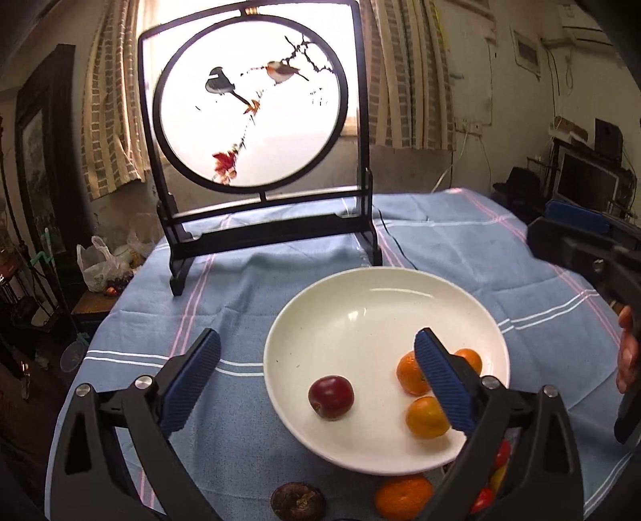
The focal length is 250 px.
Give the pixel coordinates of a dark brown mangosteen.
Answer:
[299,502]

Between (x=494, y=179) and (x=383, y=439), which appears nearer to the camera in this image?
(x=383, y=439)

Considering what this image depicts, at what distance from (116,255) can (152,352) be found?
1.048 meters

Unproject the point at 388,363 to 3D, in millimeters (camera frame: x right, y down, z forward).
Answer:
(75, 105, 236)

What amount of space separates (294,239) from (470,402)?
38.4 cm

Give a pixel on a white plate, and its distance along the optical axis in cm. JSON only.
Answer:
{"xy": [361, 304], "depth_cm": 30.6}

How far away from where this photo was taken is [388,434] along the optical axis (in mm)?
171

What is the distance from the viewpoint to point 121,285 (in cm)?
83.8

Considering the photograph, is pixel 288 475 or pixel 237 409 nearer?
pixel 288 475

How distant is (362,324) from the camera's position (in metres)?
0.284

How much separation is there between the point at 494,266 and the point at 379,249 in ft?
0.724

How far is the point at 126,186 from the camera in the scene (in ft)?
3.037

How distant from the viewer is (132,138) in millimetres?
751

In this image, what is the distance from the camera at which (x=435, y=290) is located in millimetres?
294

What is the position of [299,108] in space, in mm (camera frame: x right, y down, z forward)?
(-27, -234, 317)

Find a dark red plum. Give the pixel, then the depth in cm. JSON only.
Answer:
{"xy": [331, 396], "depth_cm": 17.6}

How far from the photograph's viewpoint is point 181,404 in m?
0.067

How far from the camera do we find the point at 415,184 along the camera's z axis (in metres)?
1.085

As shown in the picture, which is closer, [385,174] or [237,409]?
[237,409]

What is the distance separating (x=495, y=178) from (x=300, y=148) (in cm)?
128.1
